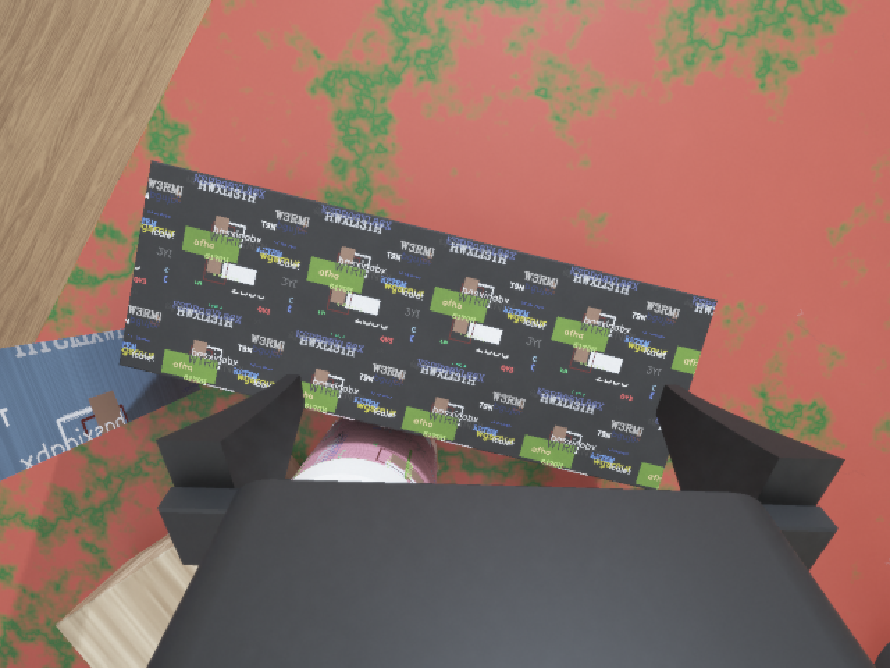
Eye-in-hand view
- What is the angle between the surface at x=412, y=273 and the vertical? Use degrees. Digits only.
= 90
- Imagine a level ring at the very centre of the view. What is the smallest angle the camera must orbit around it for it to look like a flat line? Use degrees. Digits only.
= 83
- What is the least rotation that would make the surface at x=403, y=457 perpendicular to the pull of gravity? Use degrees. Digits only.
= 90
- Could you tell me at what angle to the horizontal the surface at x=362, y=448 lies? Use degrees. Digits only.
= 90
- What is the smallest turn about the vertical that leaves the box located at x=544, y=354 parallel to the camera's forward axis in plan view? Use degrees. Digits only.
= 78
